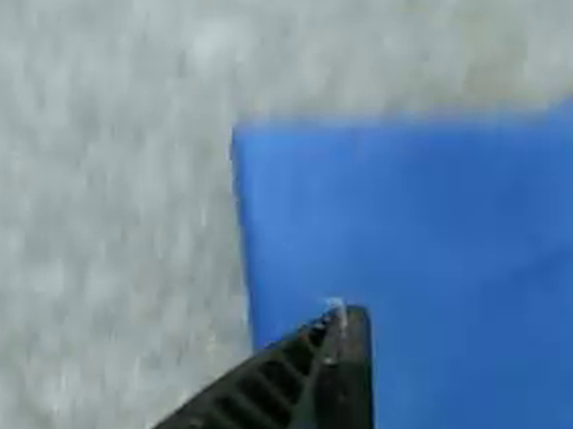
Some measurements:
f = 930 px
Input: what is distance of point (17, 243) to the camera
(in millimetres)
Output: 224 mm
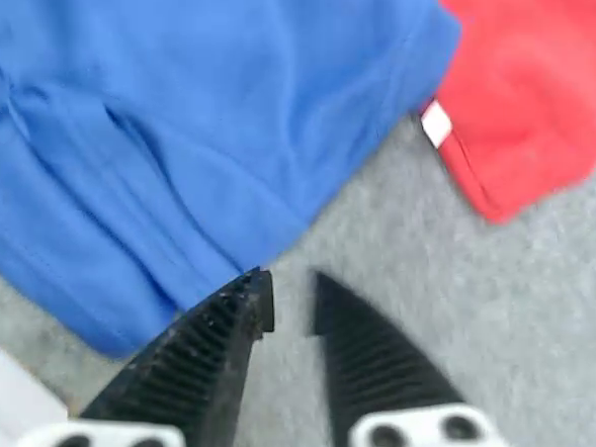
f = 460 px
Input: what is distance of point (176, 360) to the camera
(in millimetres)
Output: 96 mm
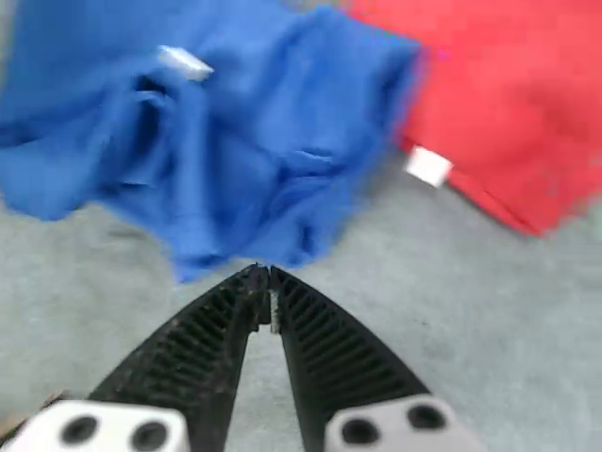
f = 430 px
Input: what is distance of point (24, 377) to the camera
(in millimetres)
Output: 243 mm
